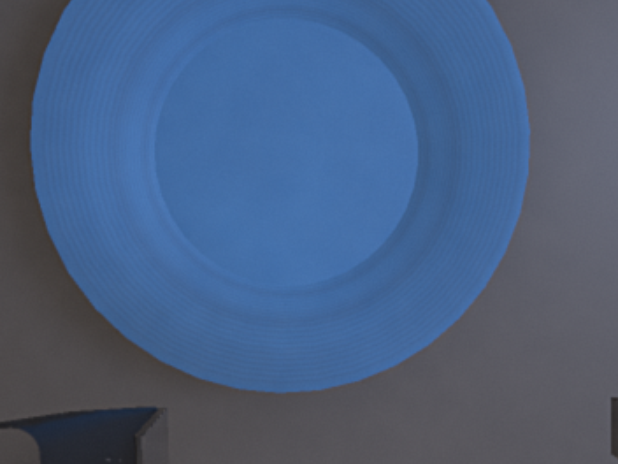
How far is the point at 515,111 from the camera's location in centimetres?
19.6

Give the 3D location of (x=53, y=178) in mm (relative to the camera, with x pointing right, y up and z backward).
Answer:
(-79, 16, -190)

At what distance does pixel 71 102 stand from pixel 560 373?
19.9 centimetres

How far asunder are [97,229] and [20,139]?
0.133 feet

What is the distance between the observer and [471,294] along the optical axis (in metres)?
0.20

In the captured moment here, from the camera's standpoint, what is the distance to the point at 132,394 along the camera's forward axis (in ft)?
0.72

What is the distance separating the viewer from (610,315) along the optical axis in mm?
227

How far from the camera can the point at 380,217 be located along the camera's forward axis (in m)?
0.21

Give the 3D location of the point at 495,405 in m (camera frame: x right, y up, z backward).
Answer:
(0.072, -0.067, -0.230)

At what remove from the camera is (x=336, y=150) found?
206 millimetres

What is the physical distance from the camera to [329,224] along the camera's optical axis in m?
0.21

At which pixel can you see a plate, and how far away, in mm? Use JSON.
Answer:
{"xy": [280, 150], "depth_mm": 204}

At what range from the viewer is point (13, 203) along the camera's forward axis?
0.20m
